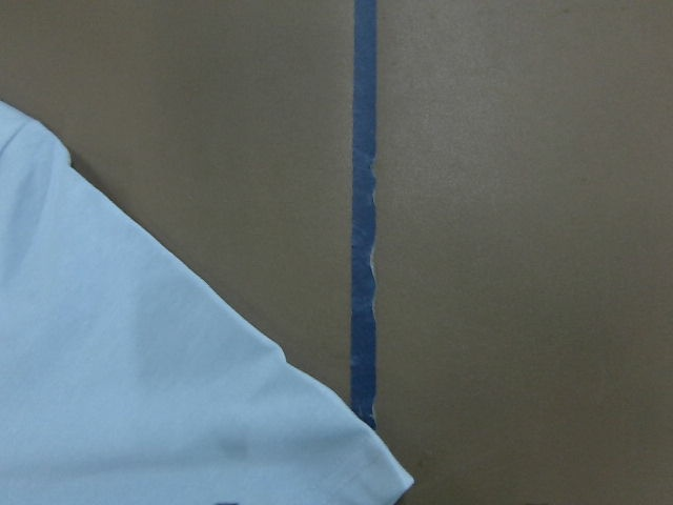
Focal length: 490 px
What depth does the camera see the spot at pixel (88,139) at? 0.224 metres
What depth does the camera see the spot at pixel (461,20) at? 0.219 metres
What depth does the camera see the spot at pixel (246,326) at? 0.202 metres
